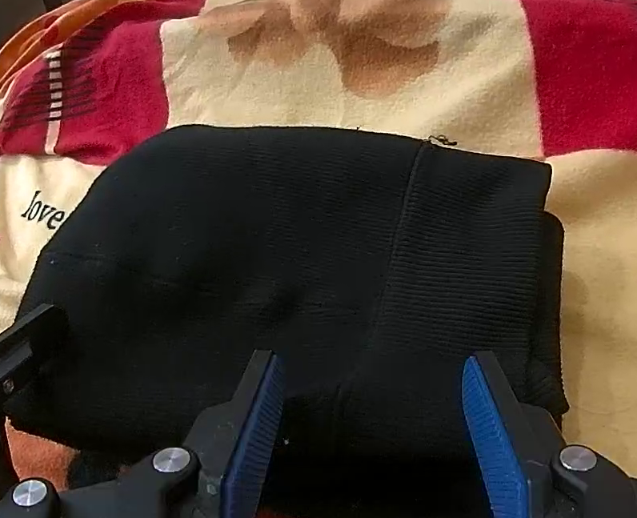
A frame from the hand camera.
> Find the distance between the black pants at x=298, y=258 and the camera. Give it in mm. Answer in a sentence.
Seen from the camera, the black pants at x=298, y=258 lie at a depth of 173 mm.
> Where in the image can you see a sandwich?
I can't spot any sandwich.
> Farther one, the spot at x=305, y=374 or the spot at x=42, y=462? Answer in a sentence.
Between the spot at x=305, y=374 and the spot at x=42, y=462, the greater distance from the camera belongs to the spot at x=42, y=462.
